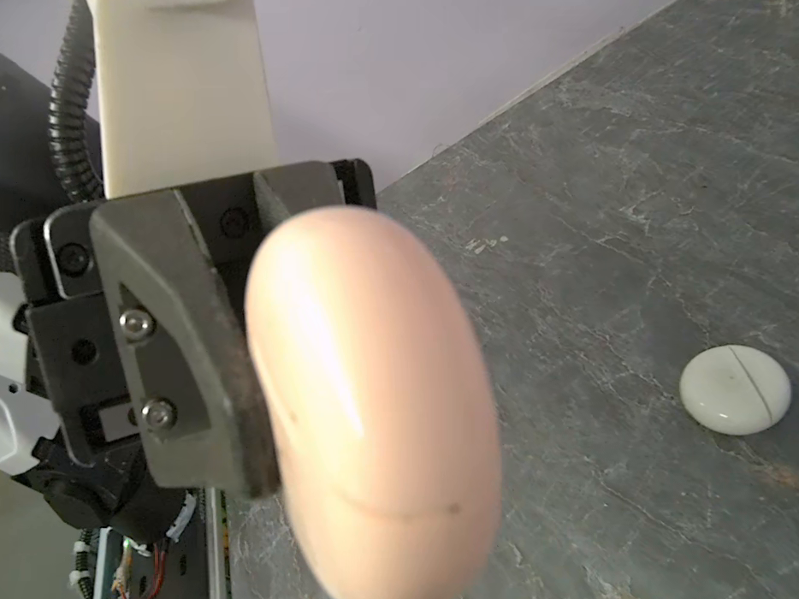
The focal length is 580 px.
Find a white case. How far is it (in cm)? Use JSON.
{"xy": [735, 388], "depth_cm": 31.3}
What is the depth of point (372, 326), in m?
0.06
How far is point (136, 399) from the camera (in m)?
0.14
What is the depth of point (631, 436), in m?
0.35
